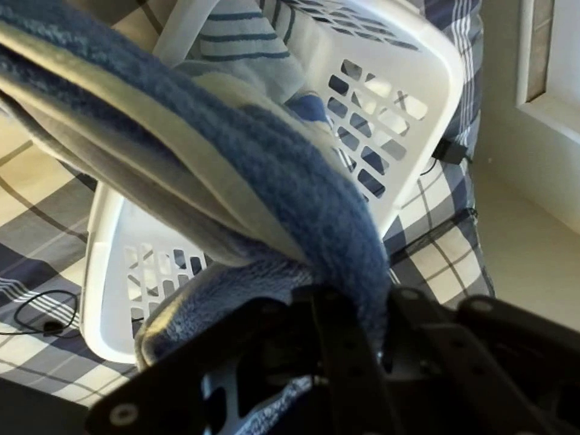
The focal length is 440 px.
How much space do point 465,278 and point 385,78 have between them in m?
0.777

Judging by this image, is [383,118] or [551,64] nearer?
[383,118]

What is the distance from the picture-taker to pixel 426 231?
1.199 metres

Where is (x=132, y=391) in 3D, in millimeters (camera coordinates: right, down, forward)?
(-32, 35, 87)

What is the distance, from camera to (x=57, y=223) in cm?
71.4

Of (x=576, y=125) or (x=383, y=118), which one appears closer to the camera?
(x=383, y=118)

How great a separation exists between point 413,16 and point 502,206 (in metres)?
1.585

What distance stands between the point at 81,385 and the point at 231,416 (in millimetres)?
1125

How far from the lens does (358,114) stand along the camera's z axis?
74.5cm

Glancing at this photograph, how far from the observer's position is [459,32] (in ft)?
2.764

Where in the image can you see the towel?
[295,162]

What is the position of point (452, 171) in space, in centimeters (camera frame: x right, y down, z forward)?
(40.0, -11.4, 111.9)

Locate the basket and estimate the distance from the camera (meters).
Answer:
[443, 79], 0.579 meters

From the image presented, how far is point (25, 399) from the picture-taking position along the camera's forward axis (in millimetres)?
964

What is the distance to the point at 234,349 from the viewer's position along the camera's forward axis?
10.1cm

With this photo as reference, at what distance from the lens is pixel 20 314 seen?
0.816 m

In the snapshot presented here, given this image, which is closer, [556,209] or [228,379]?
[228,379]

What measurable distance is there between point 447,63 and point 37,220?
2.109 feet

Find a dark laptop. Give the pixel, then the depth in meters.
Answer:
(23, 404), 0.959 meters

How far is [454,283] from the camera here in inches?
49.01
